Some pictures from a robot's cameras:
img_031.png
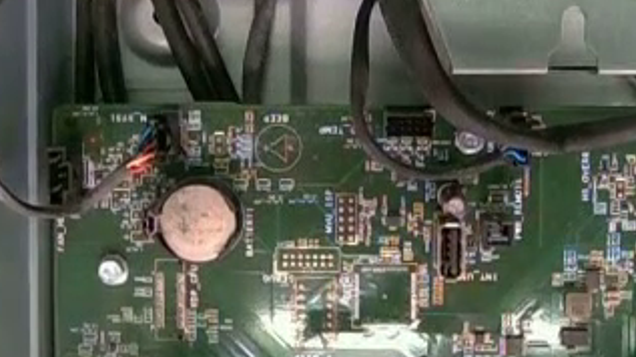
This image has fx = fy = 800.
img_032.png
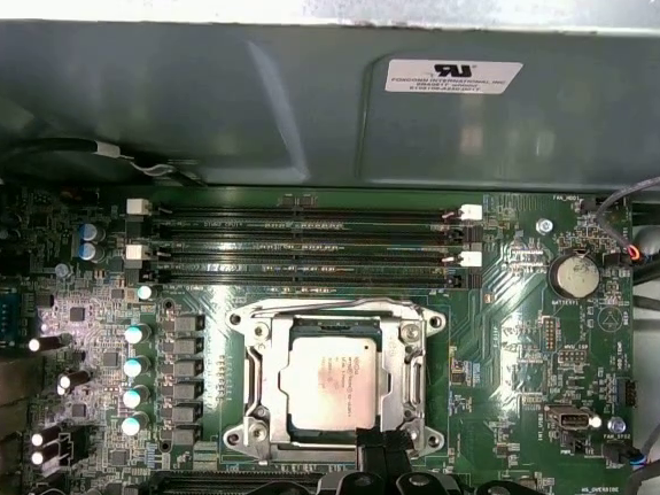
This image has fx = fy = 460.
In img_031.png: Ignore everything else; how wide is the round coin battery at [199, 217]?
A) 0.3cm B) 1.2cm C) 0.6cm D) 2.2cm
D

